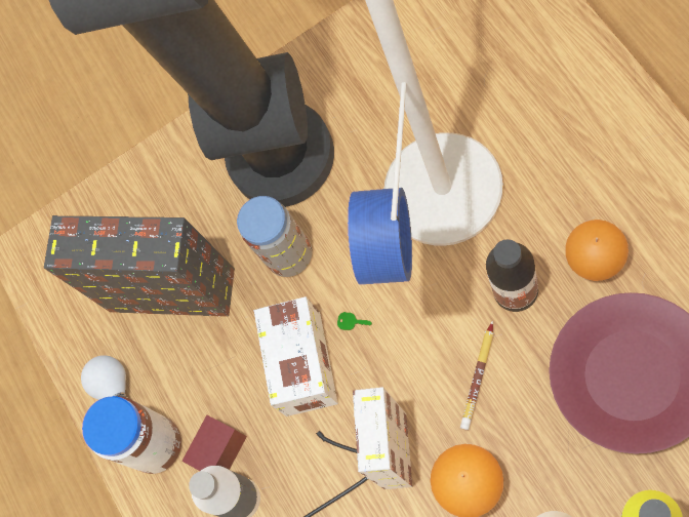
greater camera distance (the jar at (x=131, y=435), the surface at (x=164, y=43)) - the jar at (x=131, y=435)
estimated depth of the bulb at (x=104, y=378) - 1.4m
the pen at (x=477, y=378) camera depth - 1.4m
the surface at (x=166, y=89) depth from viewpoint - 2.3m
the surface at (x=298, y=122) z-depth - 1.4m
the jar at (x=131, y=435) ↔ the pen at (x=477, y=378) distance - 0.4m
